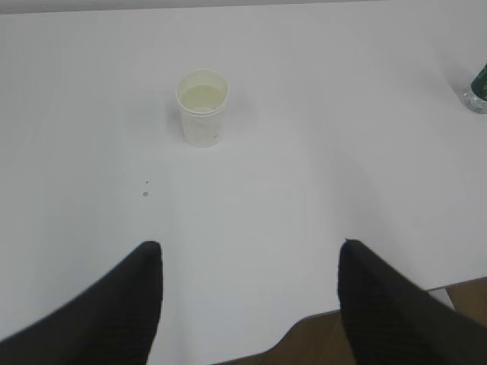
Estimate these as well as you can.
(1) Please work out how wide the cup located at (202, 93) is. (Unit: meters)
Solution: 0.054m.
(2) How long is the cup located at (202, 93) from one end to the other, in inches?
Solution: 4.1in.
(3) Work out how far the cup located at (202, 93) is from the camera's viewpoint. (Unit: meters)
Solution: 0.519m.
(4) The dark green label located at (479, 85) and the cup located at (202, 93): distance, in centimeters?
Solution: 44.1cm.
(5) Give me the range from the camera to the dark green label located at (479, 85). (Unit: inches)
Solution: 23.6in.
